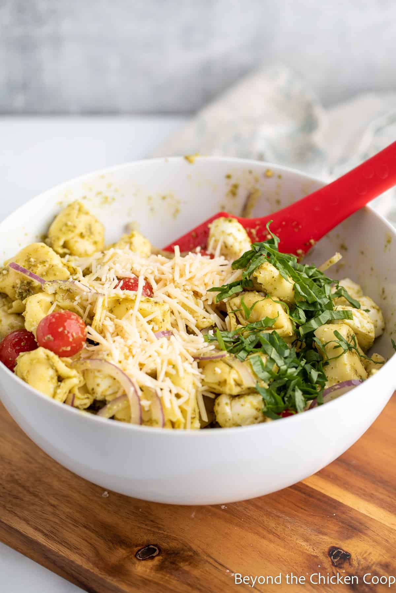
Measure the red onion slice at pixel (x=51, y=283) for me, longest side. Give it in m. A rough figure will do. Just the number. 0.05
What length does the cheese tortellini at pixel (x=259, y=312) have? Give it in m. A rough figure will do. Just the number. 0.04
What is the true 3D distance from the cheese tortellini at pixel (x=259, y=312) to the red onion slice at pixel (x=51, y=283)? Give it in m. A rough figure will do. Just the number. 0.11
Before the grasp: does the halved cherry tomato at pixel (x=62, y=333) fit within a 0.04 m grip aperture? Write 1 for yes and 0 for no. 1
